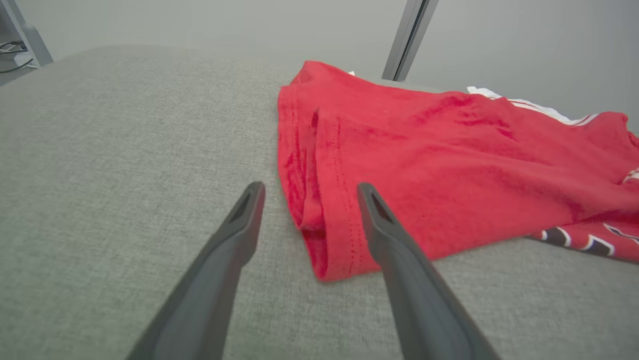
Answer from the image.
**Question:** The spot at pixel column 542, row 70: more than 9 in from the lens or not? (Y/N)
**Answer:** Y

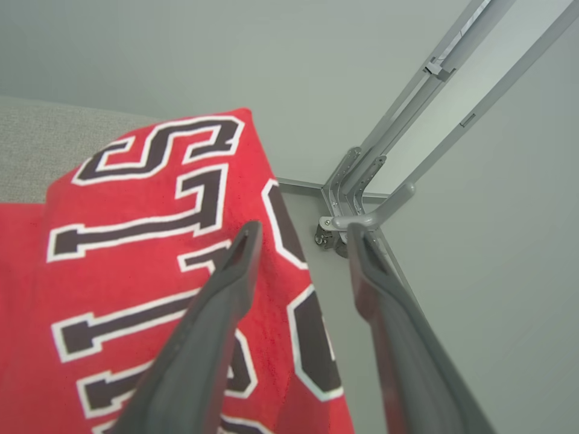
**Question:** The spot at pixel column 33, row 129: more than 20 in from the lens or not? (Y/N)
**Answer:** N

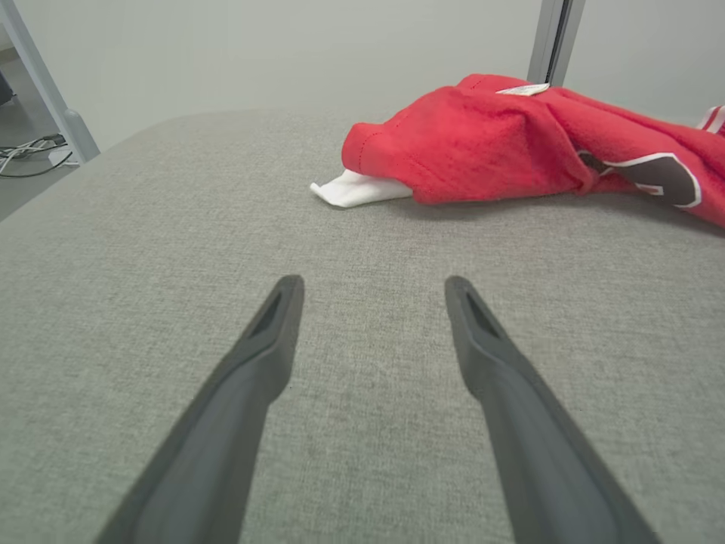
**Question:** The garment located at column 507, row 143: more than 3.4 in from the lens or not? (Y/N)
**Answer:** Y

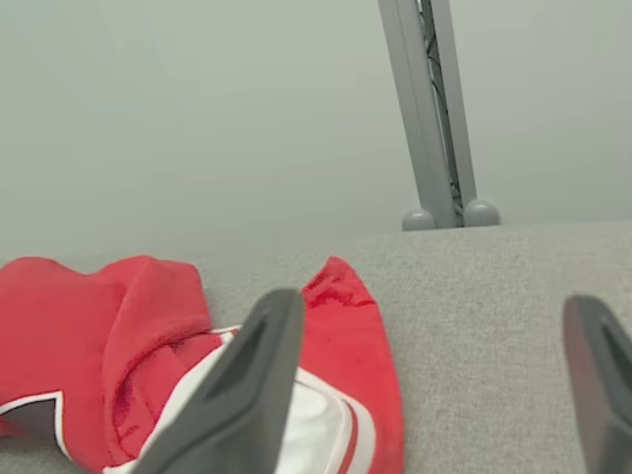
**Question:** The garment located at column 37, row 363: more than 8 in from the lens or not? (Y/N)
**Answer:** Y

